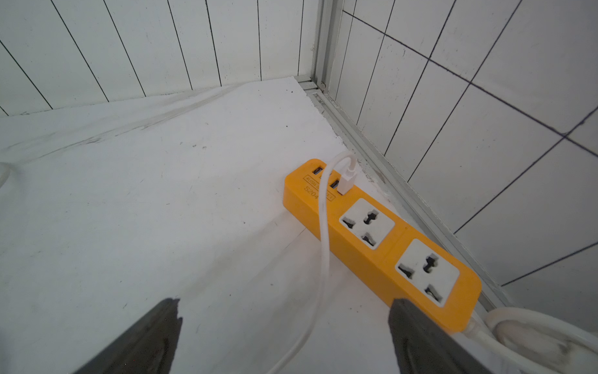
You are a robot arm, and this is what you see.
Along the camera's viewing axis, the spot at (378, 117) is 35.6 centimetres out.
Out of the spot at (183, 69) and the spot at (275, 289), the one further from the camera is the spot at (183, 69).
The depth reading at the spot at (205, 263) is 18.4 centimetres.
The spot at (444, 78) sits 26.0 centimetres from the camera.
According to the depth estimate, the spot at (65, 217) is 20.0 centimetres from the camera.
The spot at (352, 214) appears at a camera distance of 18.8 centimetres.
